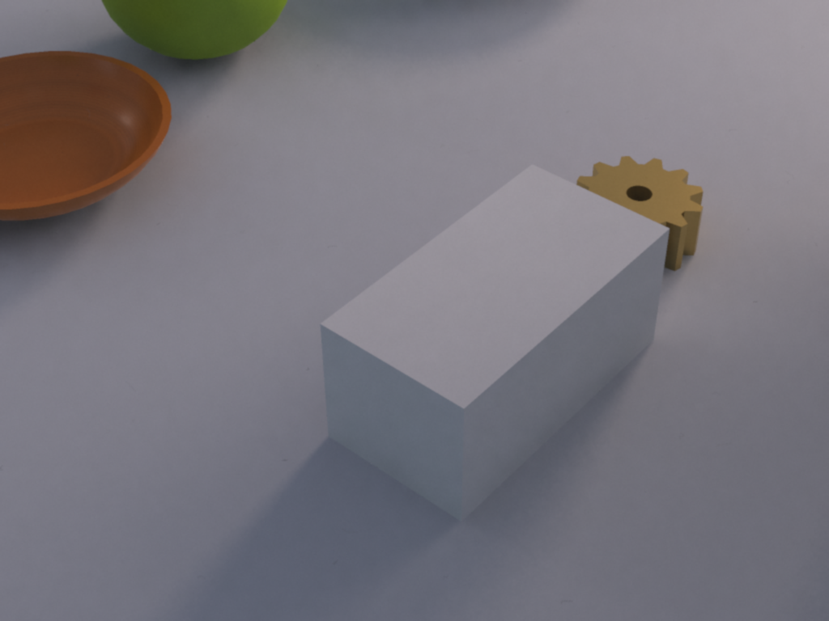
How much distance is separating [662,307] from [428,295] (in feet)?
0.310

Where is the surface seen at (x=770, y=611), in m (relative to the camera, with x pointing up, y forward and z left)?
(-0.075, 0.347, -0.088)

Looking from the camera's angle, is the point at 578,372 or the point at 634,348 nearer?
the point at 578,372

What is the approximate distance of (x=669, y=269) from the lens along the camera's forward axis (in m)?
0.446

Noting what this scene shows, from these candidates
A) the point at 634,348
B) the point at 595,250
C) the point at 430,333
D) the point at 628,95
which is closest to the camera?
the point at 430,333

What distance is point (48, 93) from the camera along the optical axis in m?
0.508

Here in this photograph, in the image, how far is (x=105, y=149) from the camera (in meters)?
0.491

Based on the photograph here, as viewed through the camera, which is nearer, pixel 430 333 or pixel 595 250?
pixel 430 333

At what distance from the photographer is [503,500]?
37.5 centimetres

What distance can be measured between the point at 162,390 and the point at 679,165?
199 millimetres

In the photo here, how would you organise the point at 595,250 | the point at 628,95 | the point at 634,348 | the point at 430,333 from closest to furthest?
1. the point at 430,333
2. the point at 595,250
3. the point at 634,348
4. the point at 628,95

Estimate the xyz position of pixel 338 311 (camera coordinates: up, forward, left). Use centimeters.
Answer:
(0.0, 36.8, 2.0)

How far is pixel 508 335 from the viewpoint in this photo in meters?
0.360

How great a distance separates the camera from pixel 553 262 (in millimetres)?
382

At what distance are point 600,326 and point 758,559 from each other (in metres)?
0.075

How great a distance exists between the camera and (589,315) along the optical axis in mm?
376

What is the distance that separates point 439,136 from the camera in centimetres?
50.2

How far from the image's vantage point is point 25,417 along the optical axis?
39.9 cm

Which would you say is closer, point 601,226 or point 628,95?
point 601,226

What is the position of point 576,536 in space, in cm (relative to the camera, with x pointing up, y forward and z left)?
(-5.9, 36.5, -4.2)

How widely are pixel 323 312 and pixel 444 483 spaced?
0.088 metres

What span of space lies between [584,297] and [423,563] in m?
0.082

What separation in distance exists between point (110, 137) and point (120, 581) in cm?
19.4
